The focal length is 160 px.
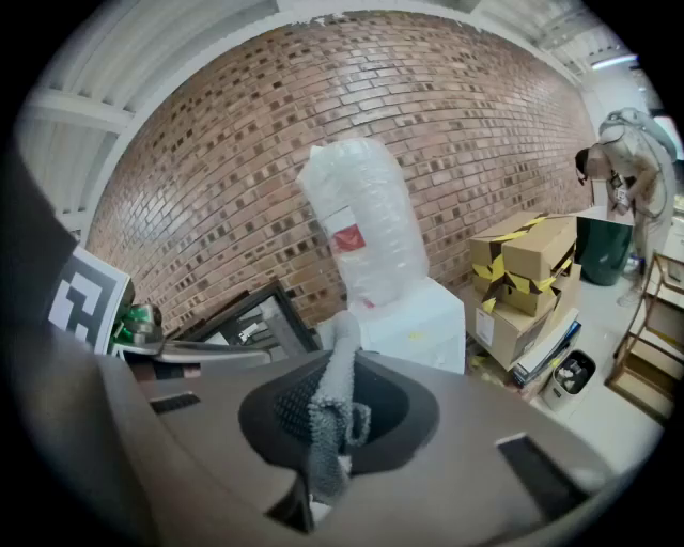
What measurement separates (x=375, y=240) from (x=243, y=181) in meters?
0.64

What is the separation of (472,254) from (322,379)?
2.266 ft

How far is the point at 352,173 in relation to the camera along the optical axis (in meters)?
0.31

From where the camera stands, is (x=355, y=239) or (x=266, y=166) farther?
(x=266, y=166)

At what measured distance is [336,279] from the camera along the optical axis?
72.6cm

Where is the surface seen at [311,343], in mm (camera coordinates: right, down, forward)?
(-134, 300, 628)

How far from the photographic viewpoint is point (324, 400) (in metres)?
0.07

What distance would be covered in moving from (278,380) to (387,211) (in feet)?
1.18

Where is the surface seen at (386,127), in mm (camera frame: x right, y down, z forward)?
(181, -616, 545)

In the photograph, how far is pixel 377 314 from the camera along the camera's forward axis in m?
0.43

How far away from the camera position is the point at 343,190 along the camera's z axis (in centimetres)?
32.9

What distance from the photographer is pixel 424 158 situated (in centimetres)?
58.9

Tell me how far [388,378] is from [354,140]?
16.09 inches

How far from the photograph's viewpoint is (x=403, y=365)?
0.250ft

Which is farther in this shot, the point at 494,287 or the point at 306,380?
the point at 494,287

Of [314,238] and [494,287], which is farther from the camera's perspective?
[314,238]

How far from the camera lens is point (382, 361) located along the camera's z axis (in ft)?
0.28

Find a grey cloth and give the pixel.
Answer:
[329, 427]
